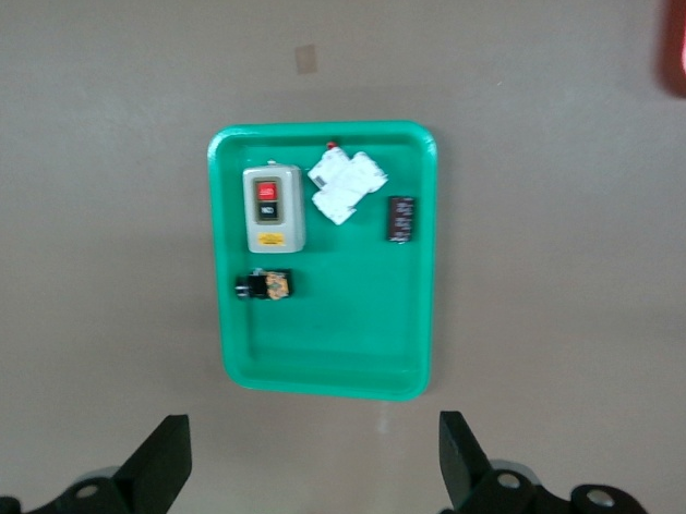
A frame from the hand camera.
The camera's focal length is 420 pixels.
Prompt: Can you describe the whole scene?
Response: A green tray with rounded corners sits on a smooth grey-brown surface, seen from above. In it are a grey box with a red and a black button, a white part, a dark cylinder-like part and a small black part with a tan and orange patterned side. Two black gripper fingers reach in from the bottom, and part of something red shows at the top right.

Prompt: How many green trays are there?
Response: There is one green tray.

Prompt: Is pixel (637, 162) or pixel (515, 416) the nearer one?
Response: pixel (637, 162)

Prompt: Please identify which of the switch box at (273, 210) and pixel (27, 157) is nearest the camera.
Response: the switch box at (273, 210)

Prompt: checking depth order, pixel (267, 371) or pixel (337, 51) nearer the camera?
Response: pixel (337, 51)

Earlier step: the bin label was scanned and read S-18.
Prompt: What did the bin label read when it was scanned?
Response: It read S-18.

Prompt: What's the as-the-crow-flies distance from the switch box at (273, 210) to pixel (337, 51)?
Response: approx. 7.5 inches

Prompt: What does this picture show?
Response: It shows a green tray holding a few small electrical-looking parts on a plain grey-brown surface, with black gripper fingers at the bottom edge.

